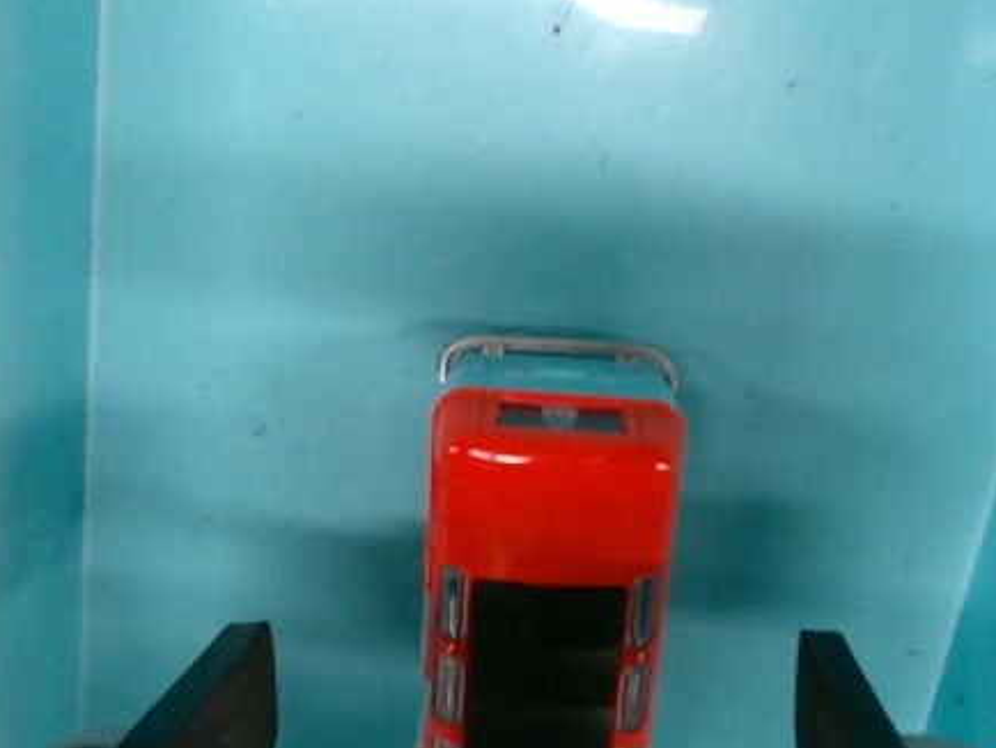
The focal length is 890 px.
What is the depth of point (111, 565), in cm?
21.0
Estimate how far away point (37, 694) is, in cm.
20.0
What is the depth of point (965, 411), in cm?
21.5
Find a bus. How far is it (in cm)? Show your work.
Location: (554, 556)
Edges: (425, 604), (663, 615)
Size in pixels = sqrt((663 - 425)^2 + (615 - 604)^2) = 238 px
Physical size ≈ 4.4 cm
Distance from the camera = focal length * physical size / size in pixels = 890 * 4.4 / 238 = 16.5 cm
